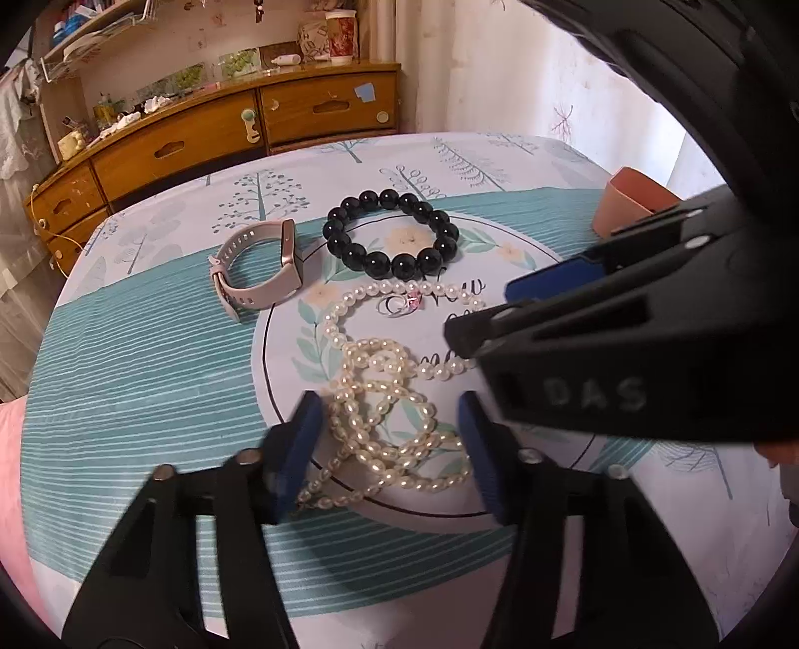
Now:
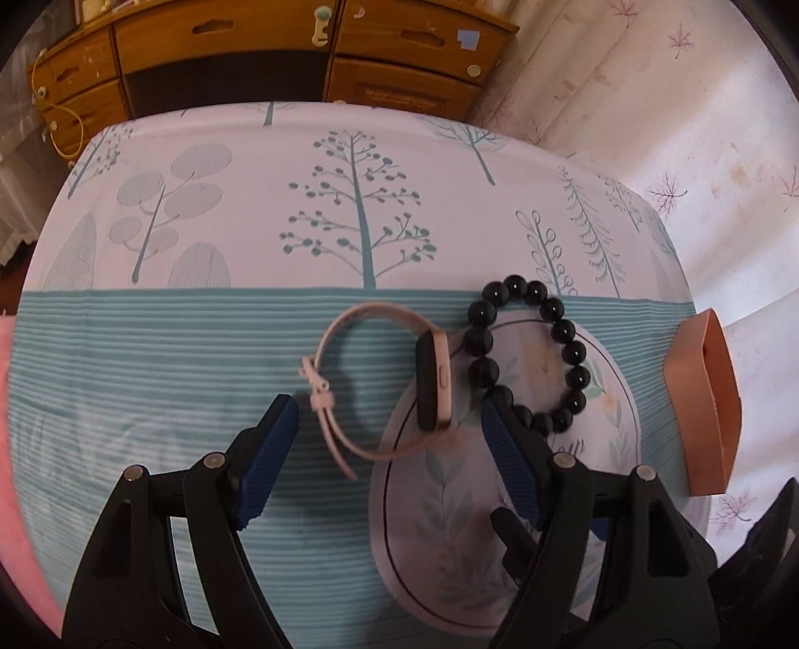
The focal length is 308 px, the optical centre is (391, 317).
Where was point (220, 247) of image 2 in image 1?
[178, 242]
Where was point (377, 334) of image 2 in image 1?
[266, 249]
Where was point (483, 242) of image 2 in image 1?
[348, 191]
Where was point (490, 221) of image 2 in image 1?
[355, 180]
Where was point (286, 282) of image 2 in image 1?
[213, 244]
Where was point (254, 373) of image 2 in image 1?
[190, 287]
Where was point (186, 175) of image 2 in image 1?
[160, 221]
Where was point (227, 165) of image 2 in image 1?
[183, 209]
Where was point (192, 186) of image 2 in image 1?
[163, 224]
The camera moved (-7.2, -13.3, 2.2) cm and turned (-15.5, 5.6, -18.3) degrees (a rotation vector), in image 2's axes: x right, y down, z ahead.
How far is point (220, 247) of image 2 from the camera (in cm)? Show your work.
In image 1: (178, 242)
Lens distortion: too large to triangulate
Depth ≈ 13.8 cm
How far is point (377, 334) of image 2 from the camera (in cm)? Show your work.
In image 1: (266, 249)
Lens distortion: too large to triangulate
Depth ≈ 14.5 cm
